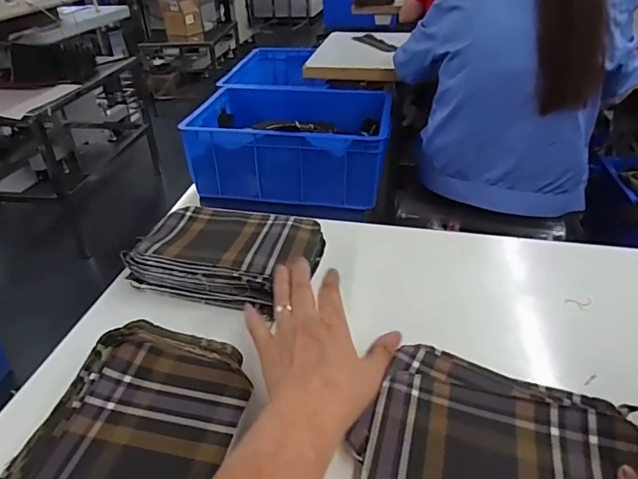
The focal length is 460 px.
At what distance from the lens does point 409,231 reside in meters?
0.576

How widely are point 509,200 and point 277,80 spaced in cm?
112.9

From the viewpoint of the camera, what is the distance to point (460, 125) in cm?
105.0

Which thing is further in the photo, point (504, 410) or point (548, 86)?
point (548, 86)

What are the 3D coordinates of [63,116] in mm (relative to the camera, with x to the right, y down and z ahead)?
(-1358, -655, 2389)

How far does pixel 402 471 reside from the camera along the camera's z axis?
0.341 metres

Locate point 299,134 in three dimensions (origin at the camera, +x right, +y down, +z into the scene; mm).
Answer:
(-48, -252, 1100)

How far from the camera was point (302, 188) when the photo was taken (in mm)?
1179

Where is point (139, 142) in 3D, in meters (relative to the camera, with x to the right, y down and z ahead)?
(-0.976, -0.526, 2.458)

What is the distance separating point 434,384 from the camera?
0.411 m

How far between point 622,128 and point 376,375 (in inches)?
67.01

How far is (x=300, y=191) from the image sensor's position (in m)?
1.187

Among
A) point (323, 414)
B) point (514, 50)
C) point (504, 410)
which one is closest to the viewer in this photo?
point (323, 414)

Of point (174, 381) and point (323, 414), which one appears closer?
point (323, 414)

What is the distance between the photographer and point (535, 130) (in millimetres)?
970

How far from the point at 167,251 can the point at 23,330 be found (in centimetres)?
138.0

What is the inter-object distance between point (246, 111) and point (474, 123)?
714 millimetres

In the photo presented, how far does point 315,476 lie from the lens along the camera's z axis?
279 millimetres

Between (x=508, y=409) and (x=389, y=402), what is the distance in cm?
9.7

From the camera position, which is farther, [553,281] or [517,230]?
[517,230]

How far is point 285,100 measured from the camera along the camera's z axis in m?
1.406

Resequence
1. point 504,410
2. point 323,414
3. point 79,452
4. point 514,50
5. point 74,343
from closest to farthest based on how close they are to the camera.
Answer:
1. point 323,414
2. point 79,452
3. point 504,410
4. point 74,343
5. point 514,50

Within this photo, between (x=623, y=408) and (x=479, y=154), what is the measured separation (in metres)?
0.750
